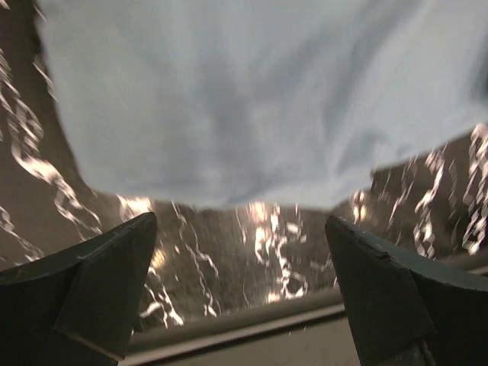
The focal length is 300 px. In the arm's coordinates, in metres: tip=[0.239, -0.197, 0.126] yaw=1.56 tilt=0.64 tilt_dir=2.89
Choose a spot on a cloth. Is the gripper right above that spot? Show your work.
Cloth: at (200, 103)
Spot straight below the gripper: (219, 176)
Error right in the picture ~ -0.015 m
Error up in the picture ~ 0.062 m
Picture right, in the arm's axes = (cos(yaw), sin(yaw)) = (cos(1.56), sin(1.56)) = (0.011, 1.000)
Picture up, in the arm's axes = (-sin(yaw), cos(yaw)) = (-1.000, 0.011)
Move = error right * picture right + error up * picture up = -0.015 * (0.011, 1.000) + 0.062 * (-1.000, 0.011) = (-0.062, -0.014) m
New position = tip + move = (0.239, -0.197) + (-0.062, -0.014) = (0.177, -0.211) m
Length of the move = sqrt((-0.062)**2 + (-0.014)**2) = 0.064 m
Lined up (within 0.02 m)? 0.064 >= 0.02, so no
